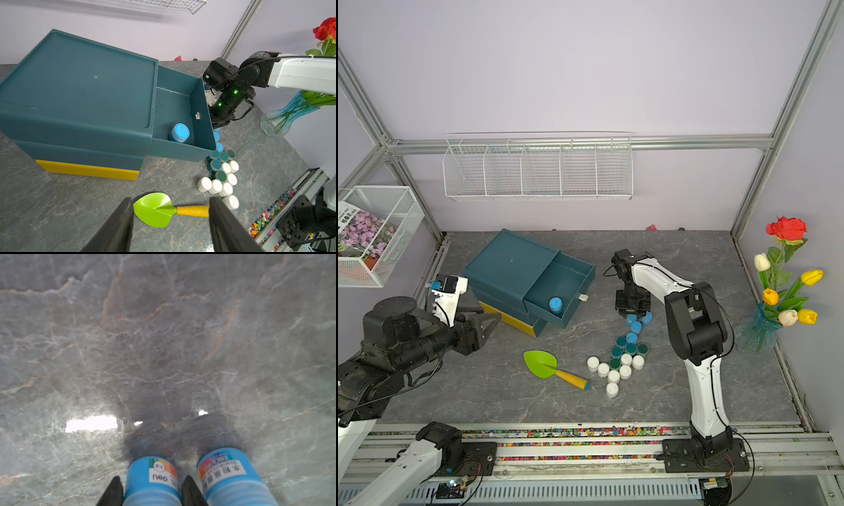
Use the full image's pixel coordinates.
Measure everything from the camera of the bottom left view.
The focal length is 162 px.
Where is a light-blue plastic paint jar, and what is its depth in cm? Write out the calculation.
Position in the image: (151, 504)
Opposite edges: (123, 499), (180, 499)
Size in pixels = 180 − 123 = 57 px
Physical size ≈ 2.8 cm
Distance from the camera = focal length × physical size / size in pixels = 162 × 2.8 / 57 = 8.0 cm
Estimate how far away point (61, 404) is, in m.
0.089
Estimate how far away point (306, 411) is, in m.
0.092
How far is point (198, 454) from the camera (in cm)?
10.6
